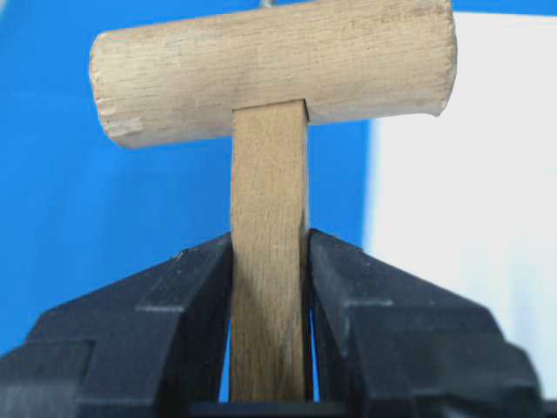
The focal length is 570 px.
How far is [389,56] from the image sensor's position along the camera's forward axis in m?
0.145

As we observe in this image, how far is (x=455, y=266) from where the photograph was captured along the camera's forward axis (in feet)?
0.994

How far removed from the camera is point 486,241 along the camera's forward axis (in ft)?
1.008

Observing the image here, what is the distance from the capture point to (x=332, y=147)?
0.342 meters

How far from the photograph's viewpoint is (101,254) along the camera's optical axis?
0.312 meters

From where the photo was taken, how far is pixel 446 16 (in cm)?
14.2

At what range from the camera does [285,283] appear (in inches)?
5.12

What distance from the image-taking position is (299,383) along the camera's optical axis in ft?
0.400

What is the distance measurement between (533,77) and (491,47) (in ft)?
0.113

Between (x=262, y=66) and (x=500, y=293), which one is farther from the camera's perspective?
(x=500, y=293)

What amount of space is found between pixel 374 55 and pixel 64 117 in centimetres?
27.1

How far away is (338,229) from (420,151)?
0.235 ft

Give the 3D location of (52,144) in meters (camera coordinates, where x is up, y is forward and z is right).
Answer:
(0.045, 0.352, -0.139)

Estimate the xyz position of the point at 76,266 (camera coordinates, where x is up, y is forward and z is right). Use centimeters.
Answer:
(-2.7, 31.1, -10.9)

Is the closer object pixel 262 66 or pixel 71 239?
pixel 262 66

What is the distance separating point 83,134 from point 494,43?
10.67 inches

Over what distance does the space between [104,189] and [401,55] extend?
231mm

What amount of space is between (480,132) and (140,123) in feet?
0.800

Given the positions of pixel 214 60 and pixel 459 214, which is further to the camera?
pixel 459 214

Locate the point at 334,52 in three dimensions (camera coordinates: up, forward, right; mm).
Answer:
(42, 146, 15)

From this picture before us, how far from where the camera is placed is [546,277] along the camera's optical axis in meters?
0.288
